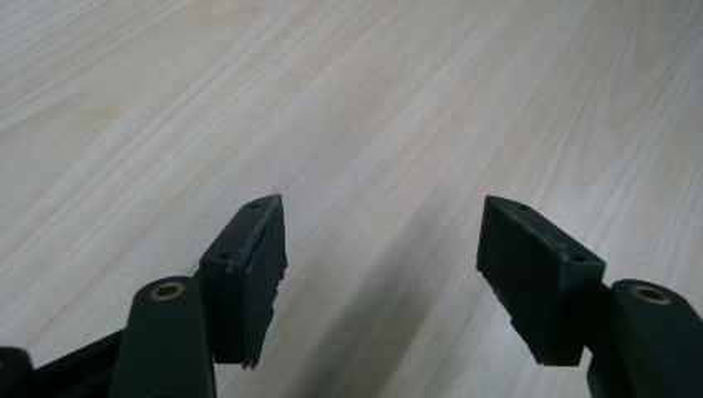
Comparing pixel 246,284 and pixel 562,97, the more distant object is pixel 562,97.
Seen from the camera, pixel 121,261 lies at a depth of 12.3 centimetres.
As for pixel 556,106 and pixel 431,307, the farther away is pixel 556,106.
